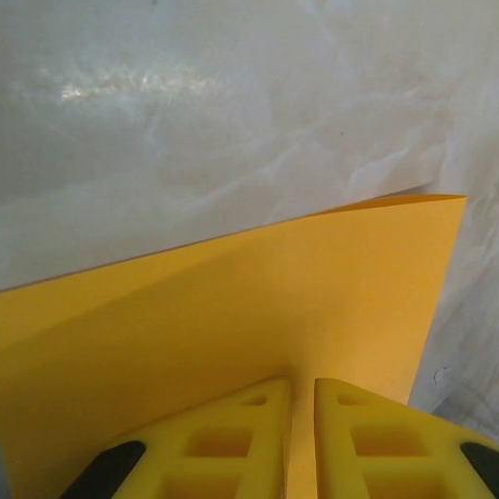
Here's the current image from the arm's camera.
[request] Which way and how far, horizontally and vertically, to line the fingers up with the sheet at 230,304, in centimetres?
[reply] Left 1 cm, up 3 cm.
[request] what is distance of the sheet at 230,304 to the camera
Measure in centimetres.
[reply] 7 cm.
